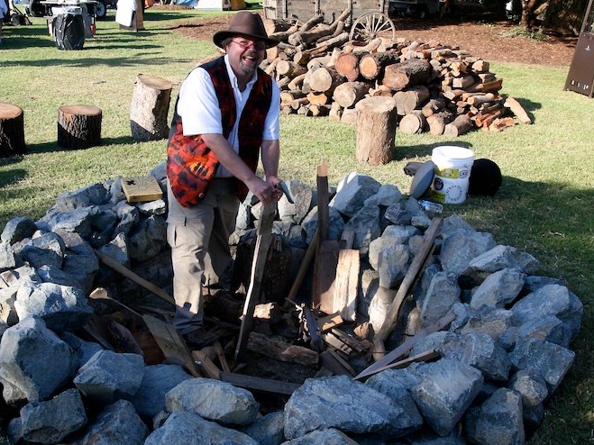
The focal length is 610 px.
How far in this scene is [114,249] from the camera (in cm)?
428

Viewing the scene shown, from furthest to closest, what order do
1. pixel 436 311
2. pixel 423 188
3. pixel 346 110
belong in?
pixel 346 110, pixel 423 188, pixel 436 311

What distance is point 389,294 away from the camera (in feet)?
14.5

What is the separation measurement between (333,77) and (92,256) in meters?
6.16

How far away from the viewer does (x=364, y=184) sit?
516 centimetres

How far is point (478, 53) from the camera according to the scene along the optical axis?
1664 cm

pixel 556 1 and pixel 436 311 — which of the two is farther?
pixel 556 1

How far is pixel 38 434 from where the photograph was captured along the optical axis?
2581 mm

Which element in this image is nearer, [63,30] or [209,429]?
[209,429]

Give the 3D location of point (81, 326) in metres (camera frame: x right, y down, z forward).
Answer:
(-1.16, 0.56, 3.30)

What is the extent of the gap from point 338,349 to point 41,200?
317 centimetres

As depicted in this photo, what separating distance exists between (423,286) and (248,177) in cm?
158

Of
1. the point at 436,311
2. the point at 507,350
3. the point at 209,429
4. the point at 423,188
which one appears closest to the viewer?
the point at 209,429

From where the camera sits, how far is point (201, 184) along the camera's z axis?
145 inches

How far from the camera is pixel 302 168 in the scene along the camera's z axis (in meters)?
6.94

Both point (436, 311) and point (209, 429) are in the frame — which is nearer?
point (209, 429)

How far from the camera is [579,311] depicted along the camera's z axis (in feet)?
12.1

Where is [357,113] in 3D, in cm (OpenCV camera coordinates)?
(88, -157, 883)

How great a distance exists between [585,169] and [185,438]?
649cm

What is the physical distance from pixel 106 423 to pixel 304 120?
23.6ft

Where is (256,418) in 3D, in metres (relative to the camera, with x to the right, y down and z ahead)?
(-0.19, 0.91, 2.84)

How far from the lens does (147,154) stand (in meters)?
7.22

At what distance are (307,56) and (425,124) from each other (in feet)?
8.40
